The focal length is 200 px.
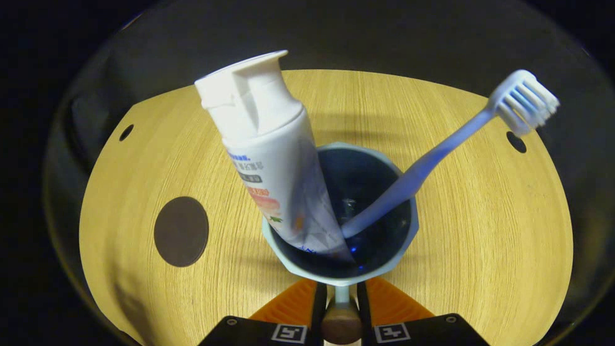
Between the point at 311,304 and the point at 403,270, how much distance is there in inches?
4.20

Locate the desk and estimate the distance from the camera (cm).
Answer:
(486,239), 14.4 cm

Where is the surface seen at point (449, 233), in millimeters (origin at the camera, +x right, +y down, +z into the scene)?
(142, 69, 158)

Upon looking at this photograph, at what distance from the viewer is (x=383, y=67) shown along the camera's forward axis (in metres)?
0.280

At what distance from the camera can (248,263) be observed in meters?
0.170

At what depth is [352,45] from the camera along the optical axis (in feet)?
0.816

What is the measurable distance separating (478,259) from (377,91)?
300mm

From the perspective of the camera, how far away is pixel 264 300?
0.148 metres

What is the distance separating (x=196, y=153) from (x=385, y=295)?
28.3 centimetres

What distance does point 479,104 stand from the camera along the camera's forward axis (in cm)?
25.6

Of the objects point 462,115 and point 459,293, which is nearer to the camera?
point 459,293

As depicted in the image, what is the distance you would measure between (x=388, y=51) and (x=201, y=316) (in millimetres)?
469

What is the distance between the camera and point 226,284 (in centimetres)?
15.9

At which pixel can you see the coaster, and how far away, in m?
(182, 231), 0.193 m

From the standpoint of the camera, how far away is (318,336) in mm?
64

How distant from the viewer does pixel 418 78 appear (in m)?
0.284

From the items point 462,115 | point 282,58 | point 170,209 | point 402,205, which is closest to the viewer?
point 402,205

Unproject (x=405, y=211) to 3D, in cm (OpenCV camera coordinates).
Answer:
(5.1, 2.2, 9.4)
